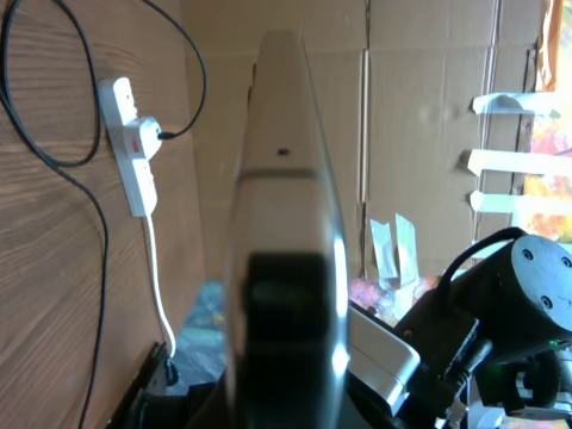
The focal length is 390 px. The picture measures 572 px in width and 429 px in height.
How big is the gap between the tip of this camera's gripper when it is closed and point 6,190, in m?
0.352

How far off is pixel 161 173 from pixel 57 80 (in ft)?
1.090

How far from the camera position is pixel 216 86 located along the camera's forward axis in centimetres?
95.5

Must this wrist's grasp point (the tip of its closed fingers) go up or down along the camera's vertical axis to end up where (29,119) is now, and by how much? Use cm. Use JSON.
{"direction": "up", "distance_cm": 12.5}

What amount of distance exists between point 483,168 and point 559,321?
936mm

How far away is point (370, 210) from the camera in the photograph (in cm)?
104.9

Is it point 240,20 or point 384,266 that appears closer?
point 240,20

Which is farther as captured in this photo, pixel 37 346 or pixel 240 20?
pixel 240 20

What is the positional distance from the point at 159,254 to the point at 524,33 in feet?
3.207

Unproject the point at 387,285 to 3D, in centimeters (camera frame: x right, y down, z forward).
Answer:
(29.4, 20.5, 111.7)

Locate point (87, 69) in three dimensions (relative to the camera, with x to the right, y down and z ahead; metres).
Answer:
(-0.248, -0.181, 0.482)

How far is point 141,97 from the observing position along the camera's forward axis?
655 millimetres

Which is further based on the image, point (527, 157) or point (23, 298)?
point (527, 157)

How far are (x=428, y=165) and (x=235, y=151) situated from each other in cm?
50.6

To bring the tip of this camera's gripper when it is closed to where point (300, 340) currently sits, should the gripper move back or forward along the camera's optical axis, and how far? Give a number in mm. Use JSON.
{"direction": "back", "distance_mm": 42}

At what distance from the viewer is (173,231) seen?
2.623 feet

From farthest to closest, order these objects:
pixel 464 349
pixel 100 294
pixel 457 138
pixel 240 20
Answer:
pixel 457 138 > pixel 240 20 > pixel 100 294 > pixel 464 349

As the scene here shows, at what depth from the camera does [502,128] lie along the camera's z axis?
98.8cm

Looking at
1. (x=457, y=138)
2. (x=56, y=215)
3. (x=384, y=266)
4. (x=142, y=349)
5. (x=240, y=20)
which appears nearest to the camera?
(x=56, y=215)

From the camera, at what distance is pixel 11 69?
0.350 metres

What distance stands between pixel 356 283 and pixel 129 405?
713mm

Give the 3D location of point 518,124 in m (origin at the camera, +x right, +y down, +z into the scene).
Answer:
(0.598, -0.231, 0.985)

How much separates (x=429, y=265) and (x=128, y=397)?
84.5 cm

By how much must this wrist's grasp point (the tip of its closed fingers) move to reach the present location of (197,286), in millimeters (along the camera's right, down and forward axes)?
(-225, 150, 891)

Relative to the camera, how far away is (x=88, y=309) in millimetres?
467

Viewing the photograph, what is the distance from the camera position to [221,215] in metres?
1.048

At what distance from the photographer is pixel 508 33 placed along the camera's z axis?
3.024 feet
